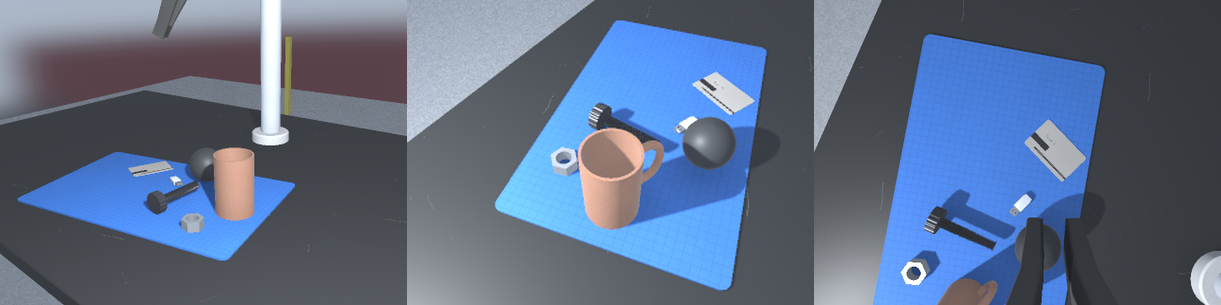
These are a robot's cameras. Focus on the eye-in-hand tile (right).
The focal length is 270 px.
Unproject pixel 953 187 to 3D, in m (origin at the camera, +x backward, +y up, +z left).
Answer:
(-0.416, -0.055, 0.099)

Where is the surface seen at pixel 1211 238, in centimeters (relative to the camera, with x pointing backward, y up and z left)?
(-40.0, -13.7, -30.7)

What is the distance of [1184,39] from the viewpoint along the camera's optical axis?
0.42 metres

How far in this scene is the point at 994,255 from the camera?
407 mm

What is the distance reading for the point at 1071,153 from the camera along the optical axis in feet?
1.35

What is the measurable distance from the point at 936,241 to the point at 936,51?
295mm

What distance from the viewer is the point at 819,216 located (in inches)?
16.67

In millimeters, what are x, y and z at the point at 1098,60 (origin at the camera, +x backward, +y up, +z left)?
(-424, 145, -129)

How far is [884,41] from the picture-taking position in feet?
1.44

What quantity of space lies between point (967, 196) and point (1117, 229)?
0.792ft

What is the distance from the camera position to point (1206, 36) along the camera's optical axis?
16.56 inches

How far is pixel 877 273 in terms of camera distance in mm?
415

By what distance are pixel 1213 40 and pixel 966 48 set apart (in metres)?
0.40

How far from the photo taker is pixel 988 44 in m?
0.43

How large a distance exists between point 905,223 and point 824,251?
13.1cm

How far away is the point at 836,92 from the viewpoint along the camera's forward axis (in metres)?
1.41
